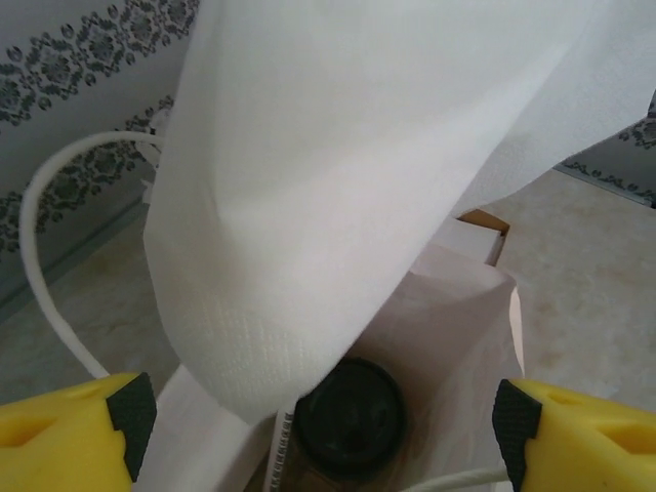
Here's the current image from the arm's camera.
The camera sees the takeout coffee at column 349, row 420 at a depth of 325 millimeters.
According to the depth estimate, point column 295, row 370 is 89 millimeters from the camera.
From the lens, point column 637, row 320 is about 493 millimeters away.
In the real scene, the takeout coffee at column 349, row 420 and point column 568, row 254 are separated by 413 millimeters, point to point.
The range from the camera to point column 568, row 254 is 552 millimeters.
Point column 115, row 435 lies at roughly 79 millimeters from the camera.
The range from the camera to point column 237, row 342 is 85 millimeters.
